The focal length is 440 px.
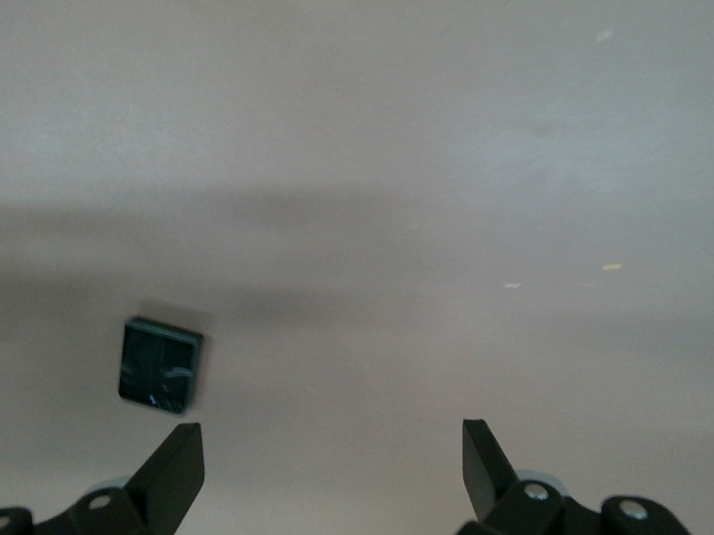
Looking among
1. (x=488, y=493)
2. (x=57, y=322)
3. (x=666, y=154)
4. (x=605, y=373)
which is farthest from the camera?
(x=57, y=322)

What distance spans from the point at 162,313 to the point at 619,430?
1.436ft

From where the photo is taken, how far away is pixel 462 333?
0.39 m

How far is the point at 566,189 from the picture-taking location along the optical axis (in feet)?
1.17

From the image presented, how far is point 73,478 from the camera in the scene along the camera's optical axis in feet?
1.55

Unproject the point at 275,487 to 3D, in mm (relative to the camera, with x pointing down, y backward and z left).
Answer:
(225, -448, 83)

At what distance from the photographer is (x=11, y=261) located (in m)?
0.43

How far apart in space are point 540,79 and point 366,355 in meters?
0.27

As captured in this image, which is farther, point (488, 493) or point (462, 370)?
point (462, 370)

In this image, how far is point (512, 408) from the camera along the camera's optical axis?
40.1cm

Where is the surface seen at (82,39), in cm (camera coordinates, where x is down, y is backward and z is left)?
(-19.5, -37.7, 23.5)

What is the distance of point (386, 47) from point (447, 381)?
29.1 cm

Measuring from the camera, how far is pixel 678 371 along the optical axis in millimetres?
376

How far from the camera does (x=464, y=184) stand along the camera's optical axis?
1.196 feet

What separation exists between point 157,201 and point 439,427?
1.091 feet

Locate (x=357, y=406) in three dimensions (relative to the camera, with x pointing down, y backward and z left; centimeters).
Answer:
(13.2, -41.9, -0.1)

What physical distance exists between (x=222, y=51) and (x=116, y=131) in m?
0.12

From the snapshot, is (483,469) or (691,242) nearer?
(483,469)

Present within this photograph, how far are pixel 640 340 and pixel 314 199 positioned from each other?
1.006 ft

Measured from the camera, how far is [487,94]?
34.8cm

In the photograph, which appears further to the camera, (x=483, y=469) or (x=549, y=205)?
(x=549, y=205)

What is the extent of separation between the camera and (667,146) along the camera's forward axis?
0.34m

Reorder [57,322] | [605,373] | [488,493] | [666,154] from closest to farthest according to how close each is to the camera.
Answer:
1. [488,493]
2. [666,154]
3. [605,373]
4. [57,322]
